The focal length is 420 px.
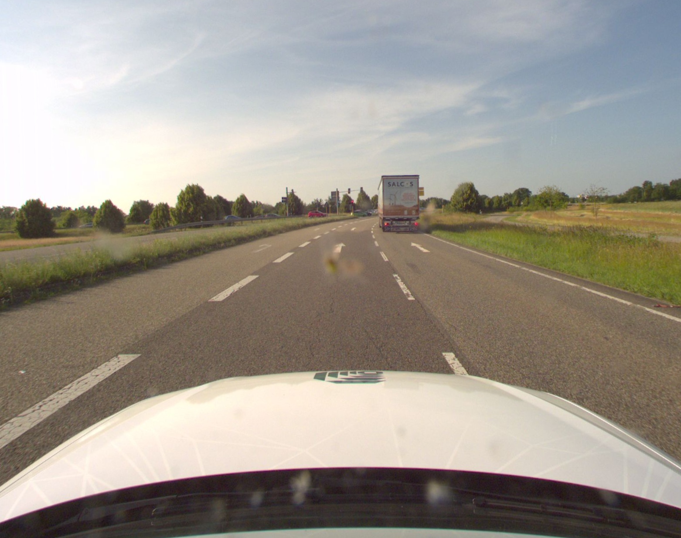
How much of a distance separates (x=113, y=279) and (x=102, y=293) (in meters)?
2.11

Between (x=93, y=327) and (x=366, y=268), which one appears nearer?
(x=93, y=327)

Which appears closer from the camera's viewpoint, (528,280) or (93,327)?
(93,327)

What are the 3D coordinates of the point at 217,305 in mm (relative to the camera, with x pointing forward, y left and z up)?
(7352, 2091, -587)

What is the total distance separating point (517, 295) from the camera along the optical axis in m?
7.68

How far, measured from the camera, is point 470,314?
6457 millimetres

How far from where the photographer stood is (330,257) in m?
14.5

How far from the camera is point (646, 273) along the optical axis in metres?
9.77

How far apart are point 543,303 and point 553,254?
8.09 m

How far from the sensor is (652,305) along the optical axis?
675 centimetres

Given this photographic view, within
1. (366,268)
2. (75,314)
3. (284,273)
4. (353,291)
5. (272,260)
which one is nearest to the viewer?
(75,314)

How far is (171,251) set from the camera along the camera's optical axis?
1488cm

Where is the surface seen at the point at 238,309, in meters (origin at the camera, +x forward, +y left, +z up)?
(6.95, 1.64, -0.61)

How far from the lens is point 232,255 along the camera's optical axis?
1599 centimetres

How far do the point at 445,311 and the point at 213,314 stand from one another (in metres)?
3.56

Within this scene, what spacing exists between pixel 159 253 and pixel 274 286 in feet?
22.3

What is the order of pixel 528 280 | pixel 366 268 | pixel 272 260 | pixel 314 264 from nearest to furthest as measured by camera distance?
pixel 528 280, pixel 366 268, pixel 314 264, pixel 272 260

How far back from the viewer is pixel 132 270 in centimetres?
1178

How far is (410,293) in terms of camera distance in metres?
7.97

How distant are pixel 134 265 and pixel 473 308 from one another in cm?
925

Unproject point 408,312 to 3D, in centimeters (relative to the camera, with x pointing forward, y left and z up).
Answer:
(657, -104, -63)

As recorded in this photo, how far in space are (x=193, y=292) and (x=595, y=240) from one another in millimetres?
15803

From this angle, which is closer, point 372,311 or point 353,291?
point 372,311
